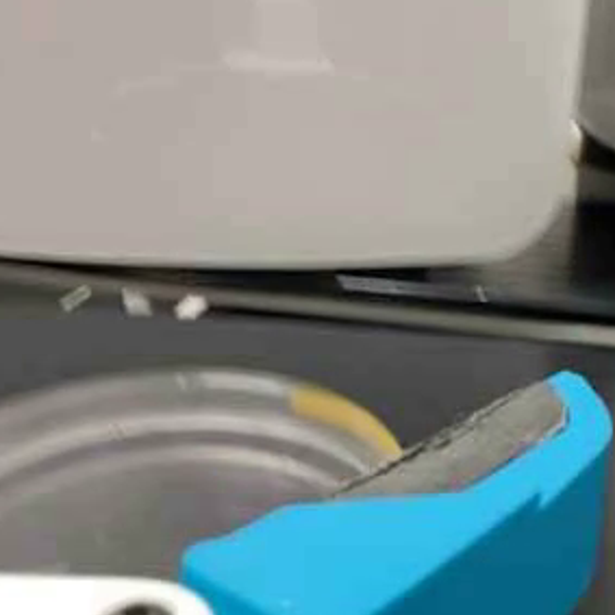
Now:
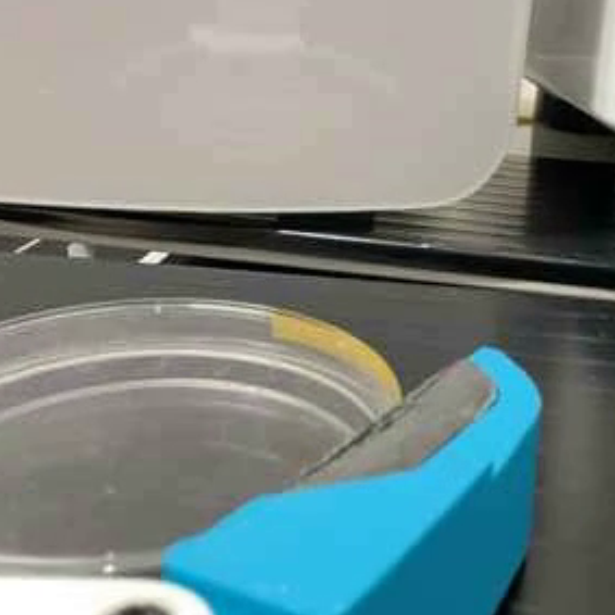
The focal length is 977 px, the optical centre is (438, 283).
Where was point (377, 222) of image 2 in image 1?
[430, 276]
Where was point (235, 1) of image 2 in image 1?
[299, 66]
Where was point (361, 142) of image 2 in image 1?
[419, 197]
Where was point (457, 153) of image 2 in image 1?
[511, 206]
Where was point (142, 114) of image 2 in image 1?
[210, 173]
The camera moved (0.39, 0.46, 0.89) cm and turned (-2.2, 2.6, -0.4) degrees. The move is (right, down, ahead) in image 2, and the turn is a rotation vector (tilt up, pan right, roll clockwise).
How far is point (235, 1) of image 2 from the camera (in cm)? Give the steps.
Same point in image 1: (299, 66)
Lens distortion: small
With the camera's turn undone = (299, 66) rotated by (2.2, -2.6, 0.4) degrees = (254, 23)
Parallax in y = 23 - 1 = 22 px
Pixels from centre = 23 - 283 = -260 px
Depth = (focal length * move down - pixels from centre * move ahead) / parallax = (977 * 0.46 - (-260) * 0.89) / 22 = (449.42 - (-231.4)) / 22 = 680.82 / 22 = 30.9 cm
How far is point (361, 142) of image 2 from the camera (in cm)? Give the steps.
Same point in image 1: (419, 197)
Lens distortion: small
With the camera's turn undone = (419, 197) rotated by (2.2, -2.6, 0.4) degrees = (375, 159)
Parallax in y = 159 - 142 = 17 px
Pixels from centre = 159 - 283 = -124 px
Depth = (focal length * move down - pixels from centre * move ahead) / parallax = (977 * 0.46 - (-124) * 0.89) / 17 = (449.42 - (-110.36)) / 17 = 559.78 / 17 = 32.9 cm
